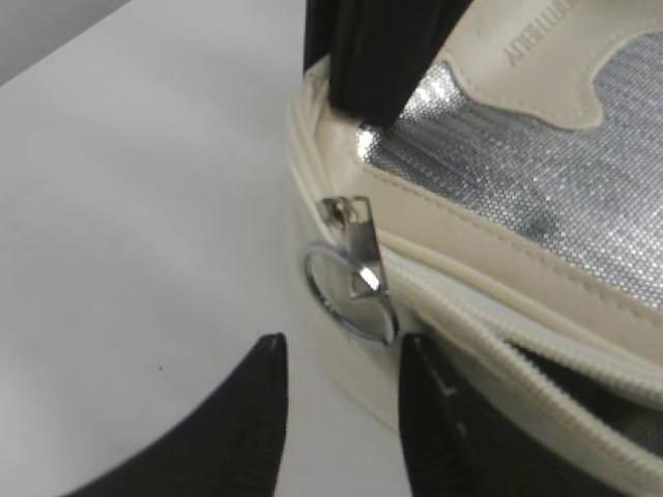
The range from the camera to pixel <545, 472> is 0.07 metres.
Of pixel <345, 446> and the zipper at <488, 312>, the one farther from the camera is pixel <345, 446>.
The direct distance between pixel <377, 105> and the zipper at <488, 312> works out to 0.06 metres.
From where the picture was taken, pixel <516, 231> is about 0.12 metres away.
